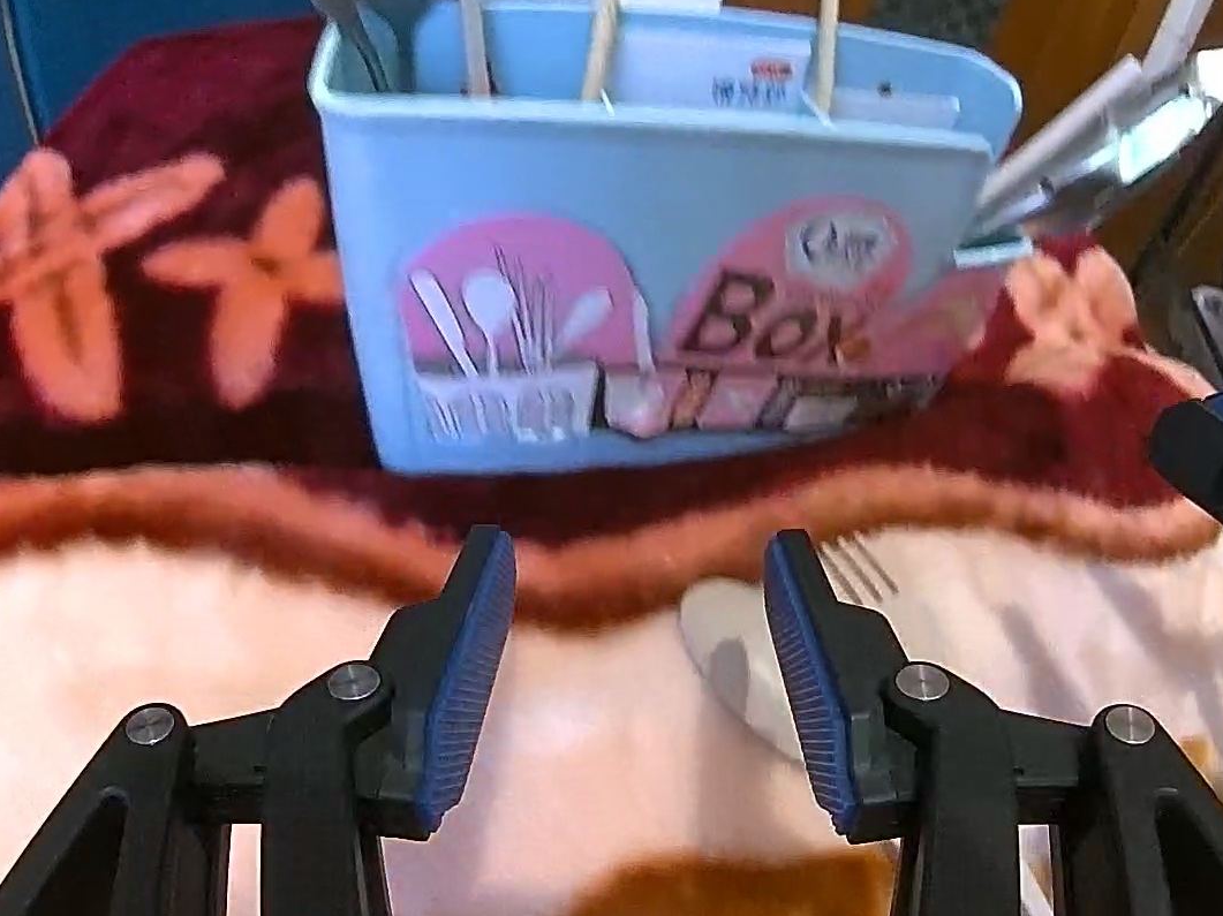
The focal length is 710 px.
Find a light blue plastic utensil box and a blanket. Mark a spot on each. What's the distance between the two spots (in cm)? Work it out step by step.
Light blue plastic utensil box: pixel (677, 266), depth ≈ 15.0 cm
Blanket: pixel (133, 490), depth ≈ 15.8 cm
Difference across the image ≈ 15.8 cm
Depth difference = 15.8 - 15.0 = 0.8 cm
Straight-line distance = √(difference across the image² + depth difference²) = √(15.8² + 0.8²) = 15.8 cm
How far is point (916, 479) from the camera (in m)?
0.21
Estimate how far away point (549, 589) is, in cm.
16.7
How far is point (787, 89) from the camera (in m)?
0.19
